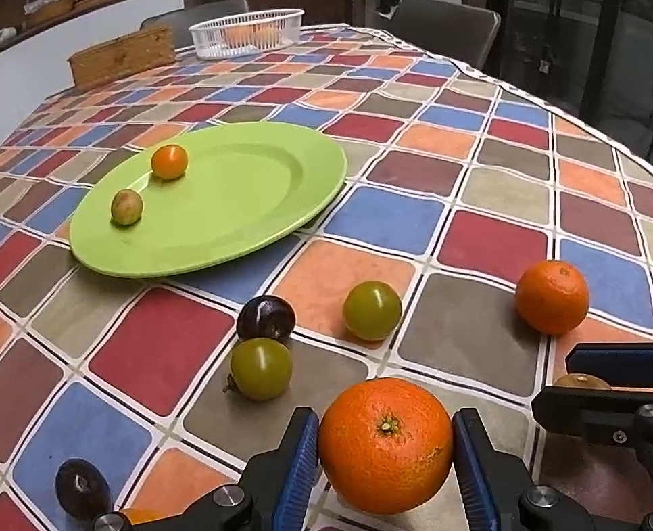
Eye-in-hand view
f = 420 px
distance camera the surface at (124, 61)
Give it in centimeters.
Around 80.5 cm.
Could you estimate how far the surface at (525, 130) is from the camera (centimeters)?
It's roughly 41.5 cm from the lens.
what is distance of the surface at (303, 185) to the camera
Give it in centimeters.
Roughly 29.9 cm from the viewpoint.
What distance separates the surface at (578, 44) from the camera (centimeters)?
Roughly 125.6 cm from the viewpoint.
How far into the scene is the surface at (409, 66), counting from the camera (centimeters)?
63.3 cm from the camera.
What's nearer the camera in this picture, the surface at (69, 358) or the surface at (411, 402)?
the surface at (411, 402)
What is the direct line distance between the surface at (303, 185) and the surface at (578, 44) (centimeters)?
I get 160.1 cm.
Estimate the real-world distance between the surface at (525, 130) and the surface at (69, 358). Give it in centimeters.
Estimated: 47.3 cm.
